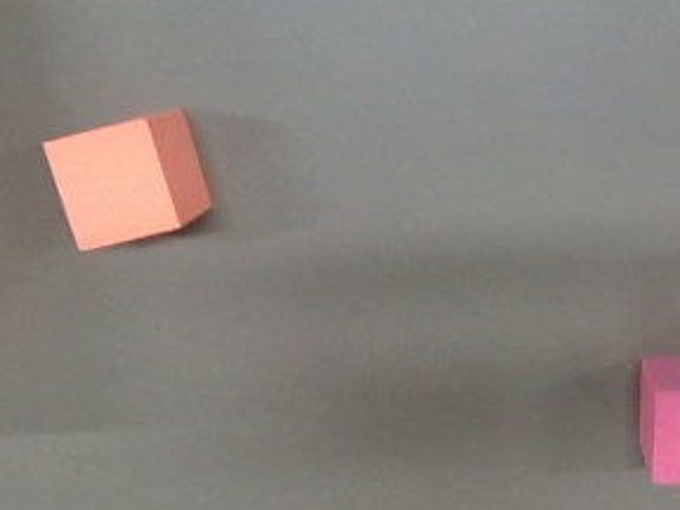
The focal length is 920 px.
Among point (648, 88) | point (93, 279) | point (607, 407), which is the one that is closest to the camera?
point (648, 88)

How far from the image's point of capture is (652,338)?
1.824 ft

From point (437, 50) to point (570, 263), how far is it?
0.498 feet

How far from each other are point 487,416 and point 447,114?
196 millimetres

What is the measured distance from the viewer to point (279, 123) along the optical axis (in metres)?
0.565

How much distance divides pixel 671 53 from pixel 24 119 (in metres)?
0.390

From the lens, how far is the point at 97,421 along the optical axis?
2.084ft

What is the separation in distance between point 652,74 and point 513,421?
236mm

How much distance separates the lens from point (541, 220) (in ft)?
1.805

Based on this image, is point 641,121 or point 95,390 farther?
point 95,390

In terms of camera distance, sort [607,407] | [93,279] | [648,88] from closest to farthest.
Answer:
1. [648,88]
2. [607,407]
3. [93,279]

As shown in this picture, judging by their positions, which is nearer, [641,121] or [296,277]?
[641,121]

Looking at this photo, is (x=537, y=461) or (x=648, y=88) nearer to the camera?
(x=648, y=88)

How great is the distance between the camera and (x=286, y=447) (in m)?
0.617

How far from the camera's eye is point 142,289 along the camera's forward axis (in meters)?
0.606

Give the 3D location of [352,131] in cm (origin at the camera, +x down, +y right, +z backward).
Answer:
(-7.4, 1.0, -55.8)

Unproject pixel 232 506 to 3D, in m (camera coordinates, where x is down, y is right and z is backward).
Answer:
(0.169, -0.070, -0.635)

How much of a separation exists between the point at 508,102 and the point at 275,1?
14.8cm

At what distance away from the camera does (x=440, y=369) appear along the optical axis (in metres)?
0.585

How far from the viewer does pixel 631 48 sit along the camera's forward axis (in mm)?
516

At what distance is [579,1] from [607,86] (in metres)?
0.052

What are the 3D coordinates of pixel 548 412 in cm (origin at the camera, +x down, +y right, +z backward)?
(10.2, 13.6, -58.0)

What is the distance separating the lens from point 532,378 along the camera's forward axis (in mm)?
576
